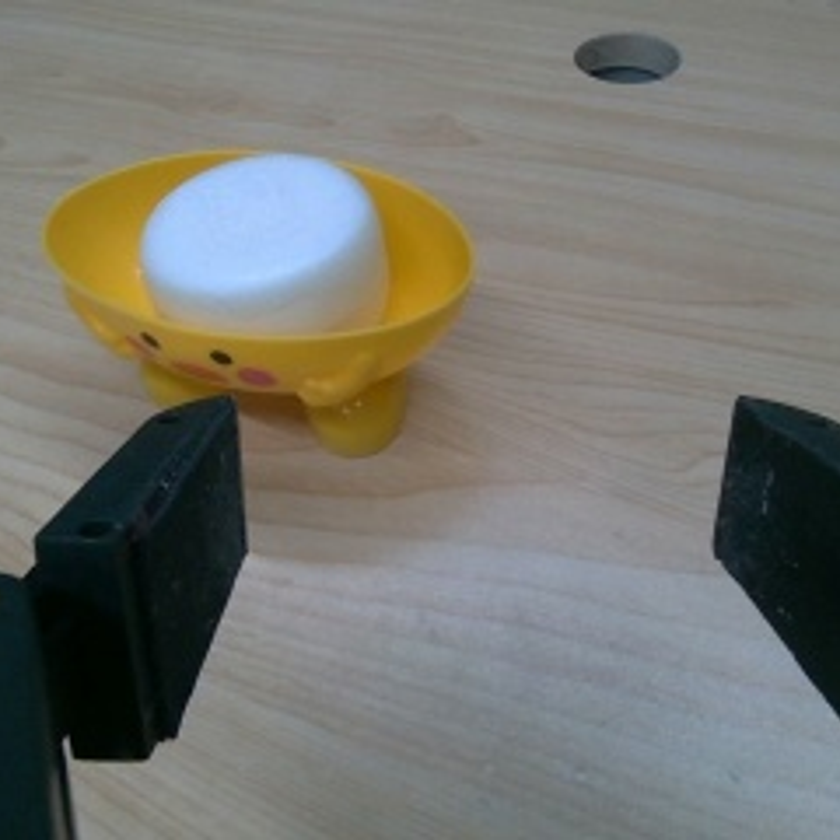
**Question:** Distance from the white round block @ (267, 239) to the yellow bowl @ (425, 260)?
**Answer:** Looks like 4.6cm.

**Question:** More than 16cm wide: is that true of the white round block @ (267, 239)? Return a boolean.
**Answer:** False

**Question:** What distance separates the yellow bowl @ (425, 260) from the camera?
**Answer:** 21.4cm.

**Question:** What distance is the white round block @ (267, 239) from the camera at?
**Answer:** The white round block @ (267, 239) sits about 19.2cm away.

